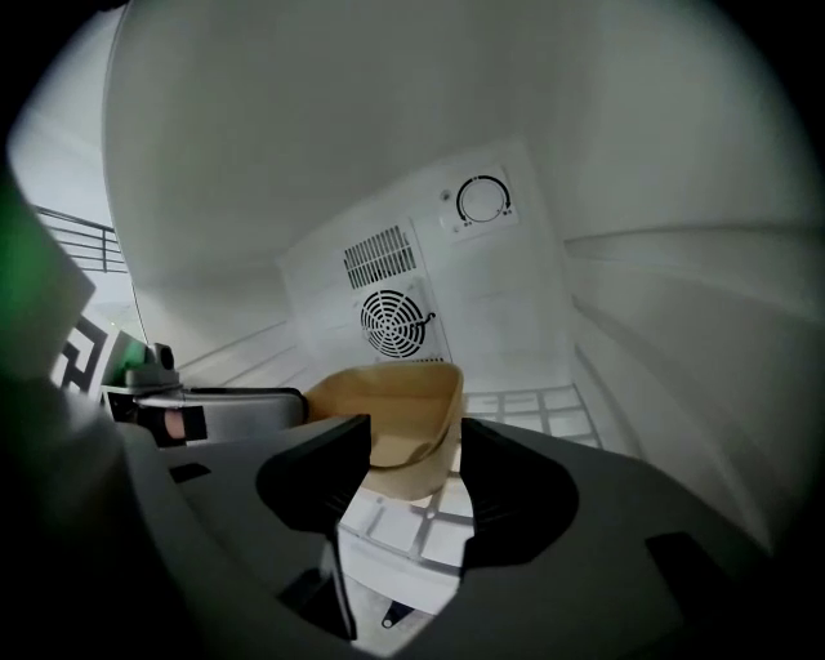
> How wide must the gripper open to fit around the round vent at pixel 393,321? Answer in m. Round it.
0.08 m
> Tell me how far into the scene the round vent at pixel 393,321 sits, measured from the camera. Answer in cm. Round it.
20 cm
